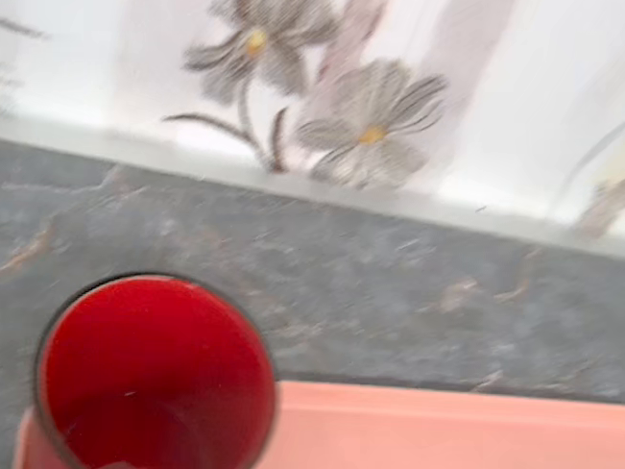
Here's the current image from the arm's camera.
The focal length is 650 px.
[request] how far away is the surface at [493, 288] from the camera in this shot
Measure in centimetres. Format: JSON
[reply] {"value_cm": 45.6}
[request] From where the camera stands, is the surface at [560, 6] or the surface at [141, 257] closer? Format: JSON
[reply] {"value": "surface at [141, 257]"}
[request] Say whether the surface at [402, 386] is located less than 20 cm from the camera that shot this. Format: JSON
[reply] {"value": false}
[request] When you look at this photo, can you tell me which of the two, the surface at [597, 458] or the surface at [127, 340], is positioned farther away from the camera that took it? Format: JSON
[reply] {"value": "surface at [597, 458]"}
